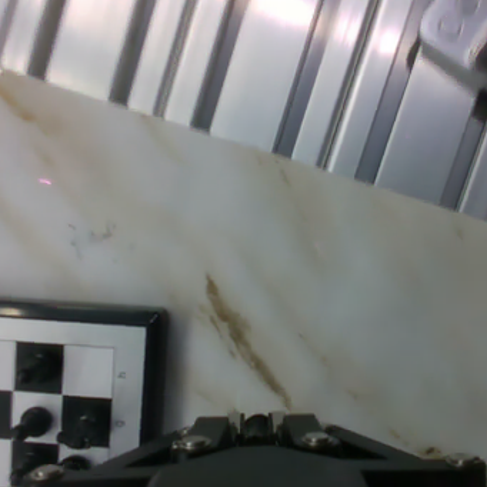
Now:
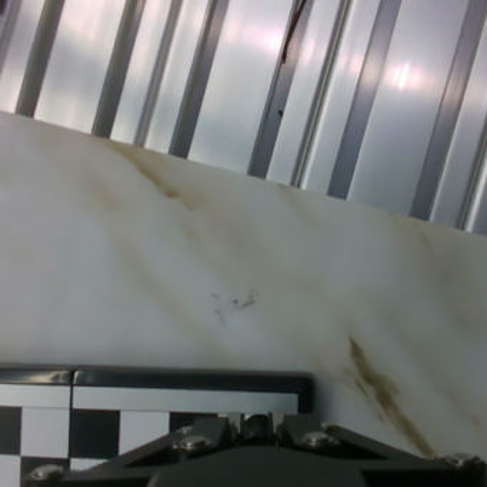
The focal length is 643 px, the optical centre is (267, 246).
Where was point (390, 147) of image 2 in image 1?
[256, 79]
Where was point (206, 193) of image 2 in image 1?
[63, 118]
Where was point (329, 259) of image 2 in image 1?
[188, 192]
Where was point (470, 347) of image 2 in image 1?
[324, 287]
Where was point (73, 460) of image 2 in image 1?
out of view
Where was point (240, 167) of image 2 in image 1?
[101, 91]
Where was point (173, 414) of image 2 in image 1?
[20, 344]
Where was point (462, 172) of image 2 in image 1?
[327, 108]
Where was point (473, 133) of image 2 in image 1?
[340, 66]
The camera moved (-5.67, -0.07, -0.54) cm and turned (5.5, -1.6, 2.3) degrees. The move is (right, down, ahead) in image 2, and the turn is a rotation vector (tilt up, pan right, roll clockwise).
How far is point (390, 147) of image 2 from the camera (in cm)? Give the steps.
Match in image 1: (256, 79)
Lens distortion: small
Without the rotation = (256, 79) rotated by (-5.5, 1.6, -2.3) degrees = (269, 144)
Parallax in x = 269 - 390 = -121 px
Pixels from centre = 269 - 267 = 2 px
Depth = (focal length × move right - pixels from centre × move ahead) / parallax = (643 × (-5.67) - 2 × (-0.54)) / (-121) = (-3645.81 - (-1.08)) / (-121) = -3644.73 / (-121) = 30.1 cm
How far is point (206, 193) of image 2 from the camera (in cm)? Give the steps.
Match in image 1: (63, 118)
Lens distortion: small
Without the rotation = (63, 118) rotated by (-5.5, 1.6, -2.3) degrees = (82, 190)
Parallax in x = 82 - 206 = -124 px
Pixels from centre = 82 - 267 = -185 px
Depth = (focal length × move right - pixels from centre × move ahead) / parallax = (643 × (-5.67) - (-185) × (-0.54)) / (-124) = (-3645.81 - 99.9) / (-124) = -3745.71 / (-124) = 30.2 cm
